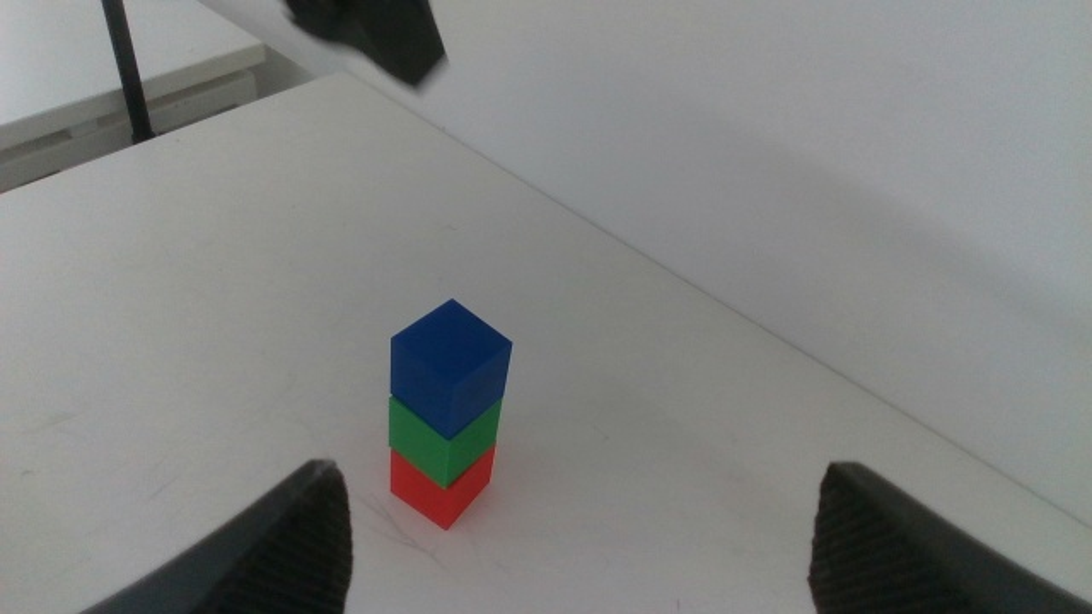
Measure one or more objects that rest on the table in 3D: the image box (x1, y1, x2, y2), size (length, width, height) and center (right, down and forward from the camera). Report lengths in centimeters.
- red cube: [391, 445, 495, 529], [6.5, 3.3, 4.5], [-6.8, 12.5, 51.7] cm

